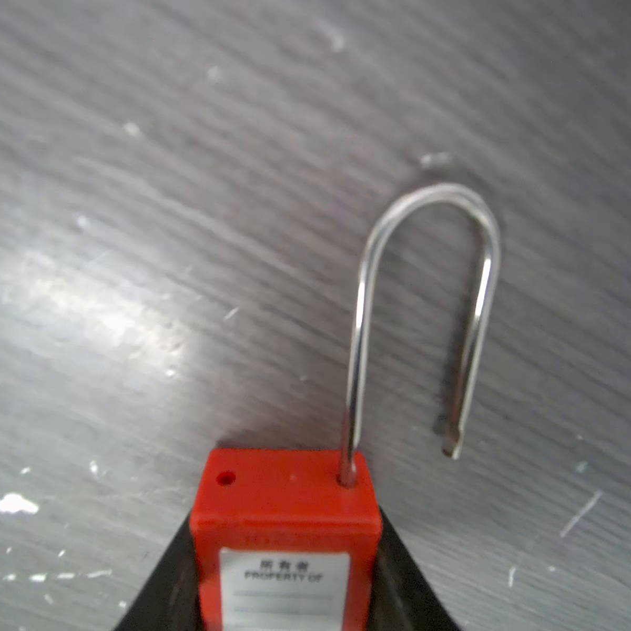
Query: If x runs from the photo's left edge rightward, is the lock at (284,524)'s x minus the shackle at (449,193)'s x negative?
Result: Yes.
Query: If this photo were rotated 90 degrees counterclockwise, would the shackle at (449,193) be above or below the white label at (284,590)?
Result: Above.
